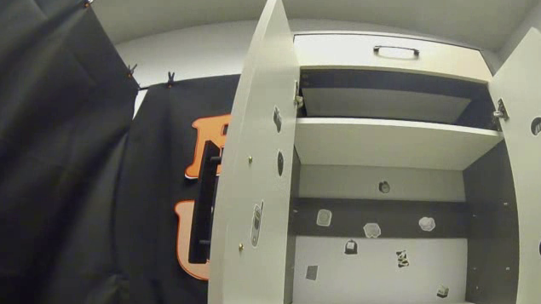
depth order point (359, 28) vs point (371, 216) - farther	point (359, 28)
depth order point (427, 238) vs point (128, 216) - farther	point (128, 216)
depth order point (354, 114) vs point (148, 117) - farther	point (148, 117)
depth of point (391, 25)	75.3 in
